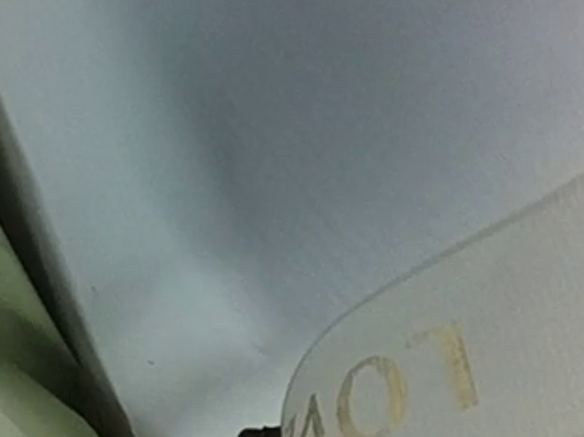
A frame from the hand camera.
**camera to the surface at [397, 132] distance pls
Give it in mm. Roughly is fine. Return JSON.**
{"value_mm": 92}

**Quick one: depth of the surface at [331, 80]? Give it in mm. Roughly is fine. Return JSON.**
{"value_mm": 94}

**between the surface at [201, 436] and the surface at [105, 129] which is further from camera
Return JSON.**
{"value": "surface at [201, 436]"}

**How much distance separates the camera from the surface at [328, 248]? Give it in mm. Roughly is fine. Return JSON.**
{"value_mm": 110}

